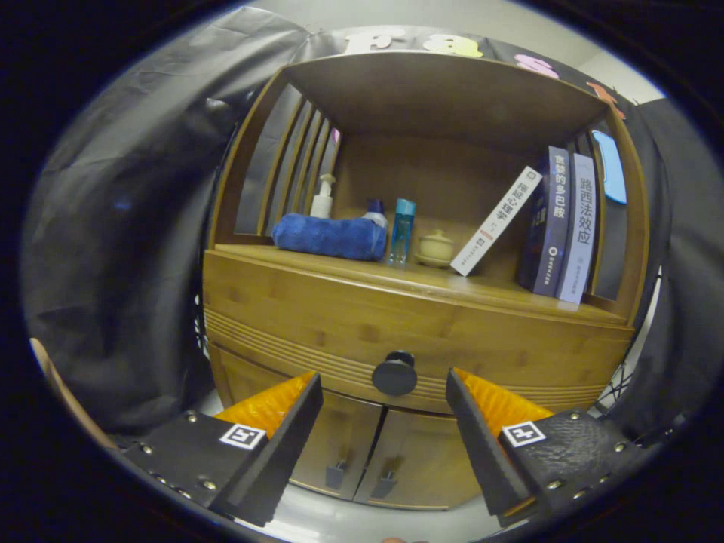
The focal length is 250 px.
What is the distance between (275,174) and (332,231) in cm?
17.0

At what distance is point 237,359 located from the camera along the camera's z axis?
0.912 ft

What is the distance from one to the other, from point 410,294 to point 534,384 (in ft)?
0.592

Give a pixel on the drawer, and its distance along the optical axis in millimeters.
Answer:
(418,332), 214 millimeters

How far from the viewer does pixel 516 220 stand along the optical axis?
1.555 feet

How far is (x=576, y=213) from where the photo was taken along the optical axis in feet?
0.755

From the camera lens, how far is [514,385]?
19.4 centimetres

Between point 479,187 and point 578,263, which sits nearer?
point 578,263

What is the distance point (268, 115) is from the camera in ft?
0.971

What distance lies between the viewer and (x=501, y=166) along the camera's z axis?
479 millimetres

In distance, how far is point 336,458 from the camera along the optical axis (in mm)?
261

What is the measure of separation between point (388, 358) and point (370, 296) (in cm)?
6.8

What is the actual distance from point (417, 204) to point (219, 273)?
1.465 feet

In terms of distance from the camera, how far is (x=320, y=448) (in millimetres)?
264

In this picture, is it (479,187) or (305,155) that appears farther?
(479,187)

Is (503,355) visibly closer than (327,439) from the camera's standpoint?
Yes

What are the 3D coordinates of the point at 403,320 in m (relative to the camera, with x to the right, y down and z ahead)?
(0.037, 0.051, 0.217)

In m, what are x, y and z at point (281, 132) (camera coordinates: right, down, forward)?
(-0.259, -0.490, 0.615)
